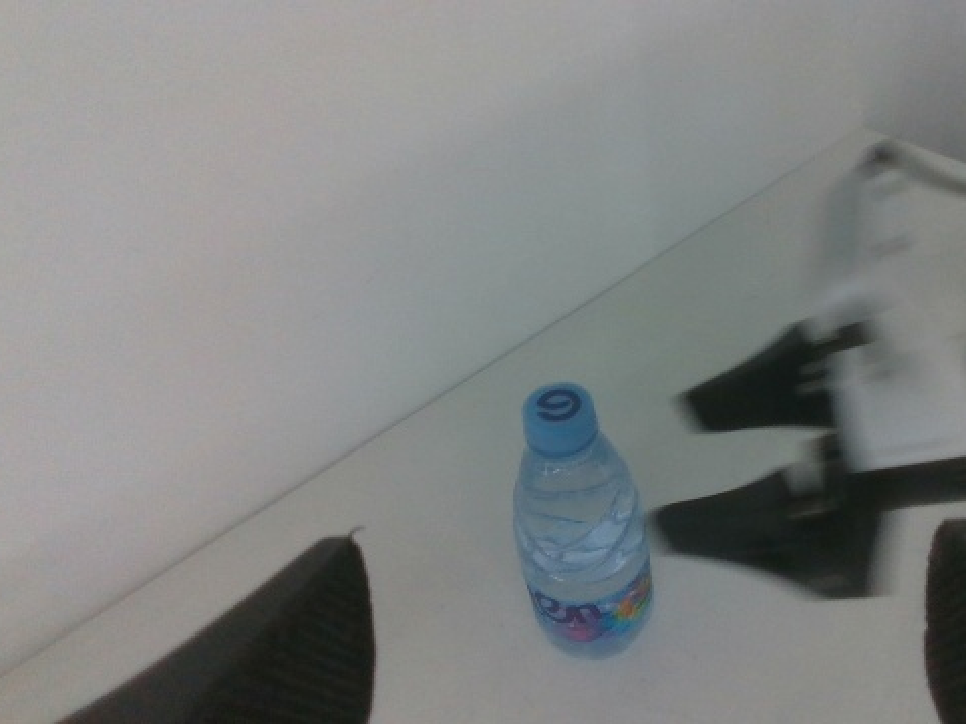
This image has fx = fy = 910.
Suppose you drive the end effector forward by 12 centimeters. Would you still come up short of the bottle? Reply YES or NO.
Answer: YES
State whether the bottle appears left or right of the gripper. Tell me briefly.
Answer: To center on the bottle, the arm must translate left.
